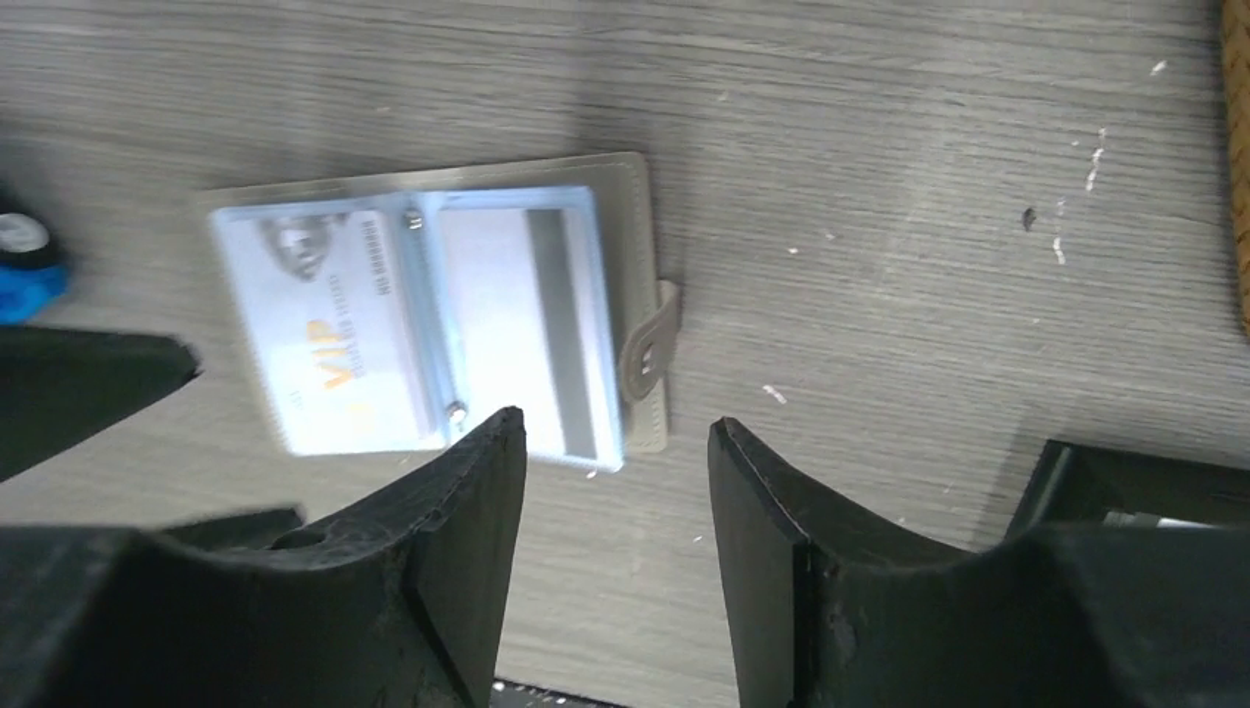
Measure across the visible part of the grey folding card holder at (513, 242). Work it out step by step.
Physical size ≈ 15.6 cm
Opposite edges: (245, 343), (677, 305)
Size in pixels = √((677 - 245)² + (343 - 305)²) = 434 px
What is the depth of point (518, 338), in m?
0.21
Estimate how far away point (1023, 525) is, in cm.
22.6
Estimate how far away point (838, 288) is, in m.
0.20
